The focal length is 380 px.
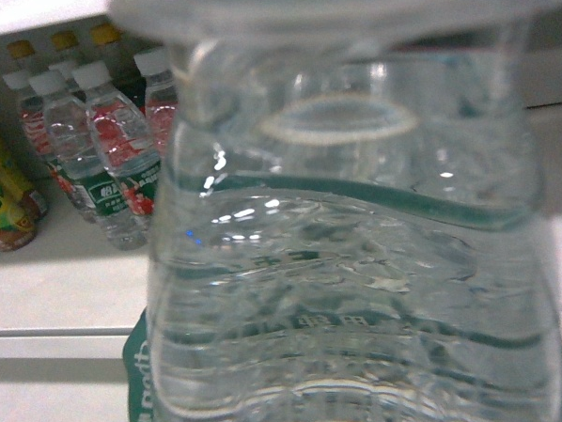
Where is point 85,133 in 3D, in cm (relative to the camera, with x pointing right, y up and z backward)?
(-21.4, 8.4, -41.9)

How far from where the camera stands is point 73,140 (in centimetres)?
41.9

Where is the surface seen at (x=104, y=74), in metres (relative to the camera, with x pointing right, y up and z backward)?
(-0.172, 0.133, -0.376)

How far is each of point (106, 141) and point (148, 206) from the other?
82 millimetres

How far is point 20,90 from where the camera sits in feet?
1.58

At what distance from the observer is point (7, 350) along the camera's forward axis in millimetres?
428

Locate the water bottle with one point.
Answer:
(351, 262)

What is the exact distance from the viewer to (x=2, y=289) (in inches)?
19.43

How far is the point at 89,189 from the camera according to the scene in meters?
0.44

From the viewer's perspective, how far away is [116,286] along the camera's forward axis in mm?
446

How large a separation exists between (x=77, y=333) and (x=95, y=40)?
0.31 meters

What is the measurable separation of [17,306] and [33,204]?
8.19 inches

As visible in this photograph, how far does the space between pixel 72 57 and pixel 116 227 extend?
0.20 metres

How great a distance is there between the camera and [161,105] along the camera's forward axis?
366mm

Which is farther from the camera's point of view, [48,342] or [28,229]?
[28,229]

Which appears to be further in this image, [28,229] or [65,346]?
[28,229]

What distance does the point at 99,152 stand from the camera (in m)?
0.41
